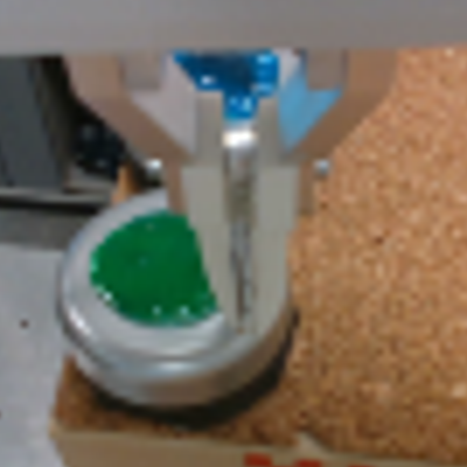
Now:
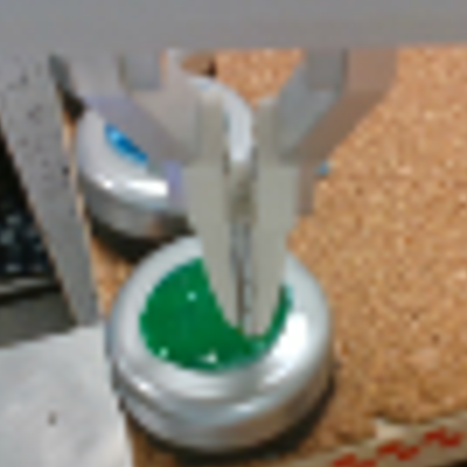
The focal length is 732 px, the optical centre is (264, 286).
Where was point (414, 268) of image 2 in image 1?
[418, 298]
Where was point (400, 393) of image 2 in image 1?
[340, 416]
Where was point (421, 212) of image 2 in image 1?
[455, 245]
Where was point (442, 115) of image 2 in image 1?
out of view
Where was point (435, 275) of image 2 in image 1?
[436, 313]
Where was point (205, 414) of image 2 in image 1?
[113, 360]
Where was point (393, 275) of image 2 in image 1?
[393, 298]
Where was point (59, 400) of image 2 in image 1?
hidden
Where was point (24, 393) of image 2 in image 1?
hidden
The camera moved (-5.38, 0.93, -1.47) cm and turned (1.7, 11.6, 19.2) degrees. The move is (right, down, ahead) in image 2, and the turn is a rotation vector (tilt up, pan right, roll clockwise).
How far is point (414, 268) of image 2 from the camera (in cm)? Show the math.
Same point in image 1: (418, 298)
Lens distortion: small
Without the rotation = (418, 298) rotated by (-1.7, -11.6, -19.2) degrees = (269, 293)
Shift in x = 269 - 414 = -145 px
Pixels from centre = 269 - 264 = 5 px
Depth = (focal length * move right - pixels from centre * move ahead) / shift = (732 * (-5.38) - 5 * (-1.47)) / (-145) = (-3938.16 - (-7.35)) / (-145) = -3930.81 / (-145) = 27.1 cm
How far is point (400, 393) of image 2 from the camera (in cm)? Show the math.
Same point in image 1: (340, 416)
Lens distortion: small
Without the rotation = (340, 416) rotated by (-1.7, -11.6, -19.2) degrees = (236, 430)
Shift in x = 236 - 400 = -164 px
Pixels from centre = 236 - 264 = -28 px
Depth = (focal length * move right - pixels from centre * move ahead) / shift = (732 * (-5.38) - (-28) * (-1.47)) / (-164) = (-3938.16 - 41.16) / (-164) = -3979.32 / (-164) = 24.3 cm
